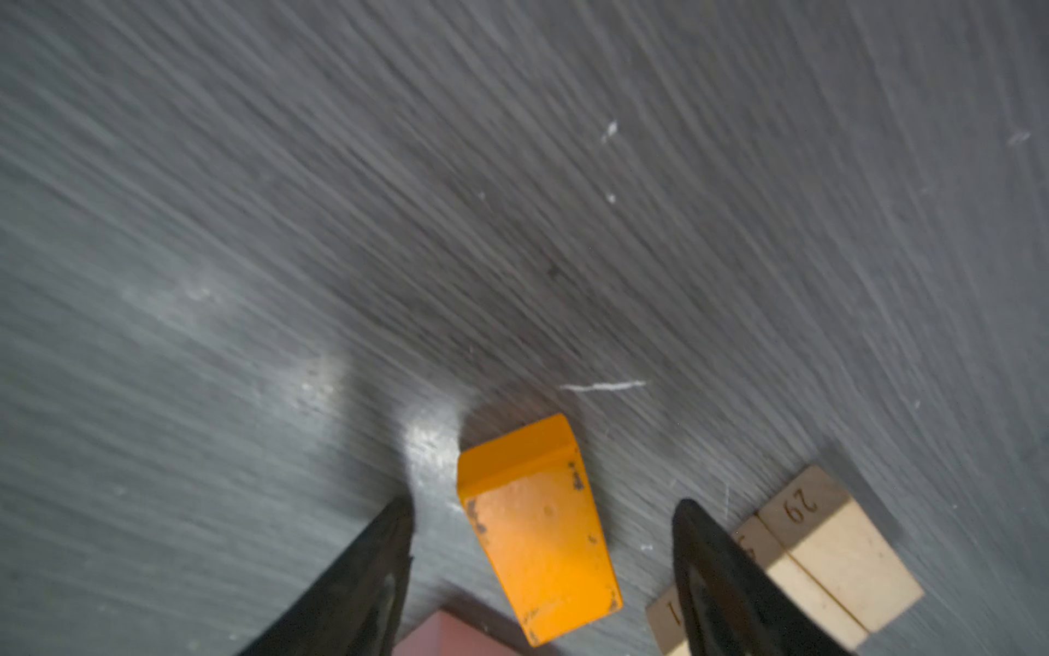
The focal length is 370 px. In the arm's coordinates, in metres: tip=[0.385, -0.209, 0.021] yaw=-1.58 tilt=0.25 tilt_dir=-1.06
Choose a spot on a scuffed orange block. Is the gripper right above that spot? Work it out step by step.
Scuffed orange block: at (540, 545)
Where the gripper would land: (533, 525)
Offset right in the image ≈ 0.000 m
Offset up in the image ≈ -0.001 m
Image right, in the arm's axes = (cos(yaw), sin(yaw)) = (cos(-1.58), sin(-1.58)) = (-0.009, -1.000)
Image up, in the arm's axes = (-sin(yaw), cos(yaw)) = (1.000, -0.009)
Move = offset right × image right + offset up × image up = 0.000 × (-0.009, -1.000) + (-0.001) × (1.000, -0.009) = (-0.001, 0.000) m
Target = tip + move = (0.385, -0.209) + (-0.001, 0.000) = (0.384, -0.209) m
Distance to move = √((-0.001)² + 0.000²) = 0.001 m
Lined up (within 0.02 m)? 0.001 < 0.02, so yes
